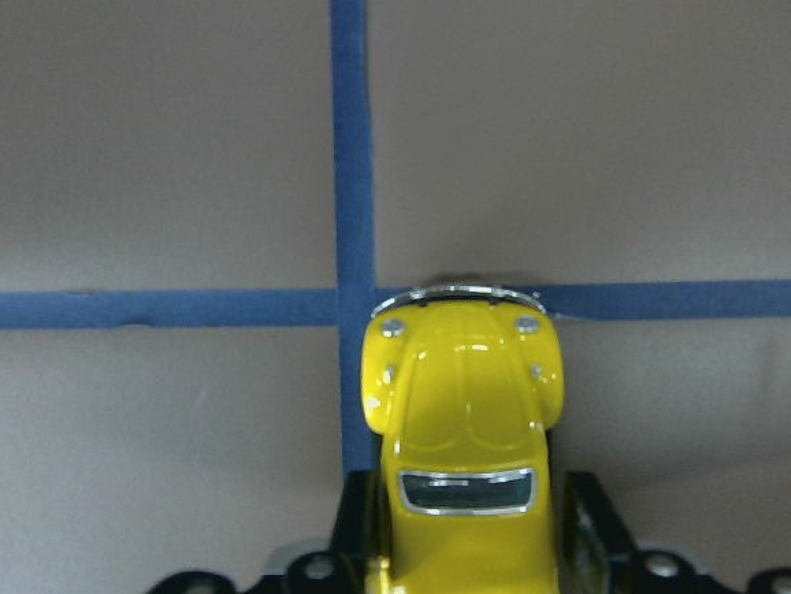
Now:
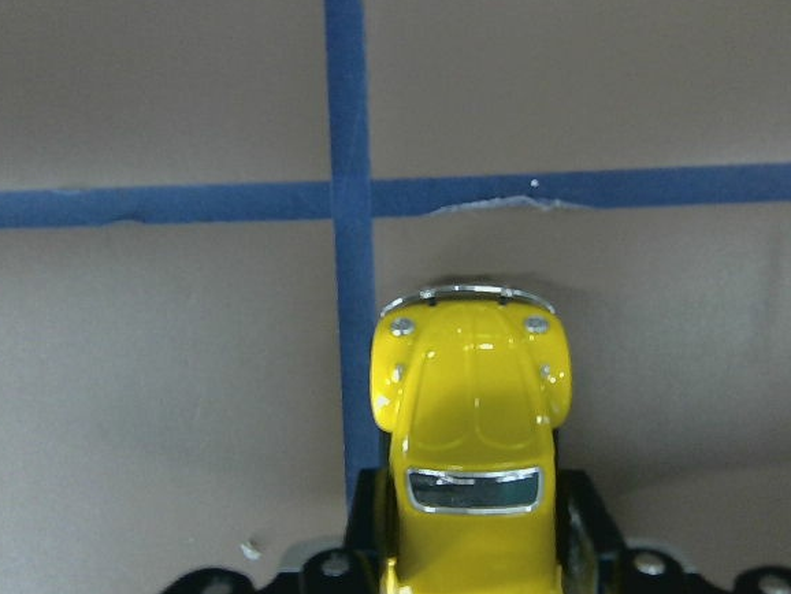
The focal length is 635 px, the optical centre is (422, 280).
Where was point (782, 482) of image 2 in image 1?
hidden
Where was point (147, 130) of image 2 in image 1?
[156, 236]
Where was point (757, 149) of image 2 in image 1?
[754, 266]
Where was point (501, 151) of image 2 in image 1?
[504, 263]
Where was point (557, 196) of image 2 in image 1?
[558, 308]
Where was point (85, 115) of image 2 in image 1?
[95, 220]
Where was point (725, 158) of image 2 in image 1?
[723, 274]
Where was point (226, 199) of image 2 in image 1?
[233, 304]
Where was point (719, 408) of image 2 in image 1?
[712, 514]
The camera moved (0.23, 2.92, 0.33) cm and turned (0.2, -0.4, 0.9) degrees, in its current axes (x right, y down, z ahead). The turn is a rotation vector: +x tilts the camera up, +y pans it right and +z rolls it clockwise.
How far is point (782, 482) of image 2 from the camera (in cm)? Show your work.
In image 1: hidden, so can't triangulate
Depth ≈ 17.2 cm
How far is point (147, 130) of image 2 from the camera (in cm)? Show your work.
In image 1: (156, 236)
Lens distortion: small
With the camera's turn undone = (156, 236) rotated by (-0.2, 0.4, -0.9) degrees = (161, 242)
Disparity in y = 242 − 130 = 112 px
Pixels from centre = 242 − 280 = -38 px
Depth = (focal length × move down − pixels from centre × move ahead) / disparity = (635 × 2.92 − (-38) × 0.33) / 112 = (1854.2 − (-12.54)) / 112 = 1866.74 / 112 = 16.7 cm
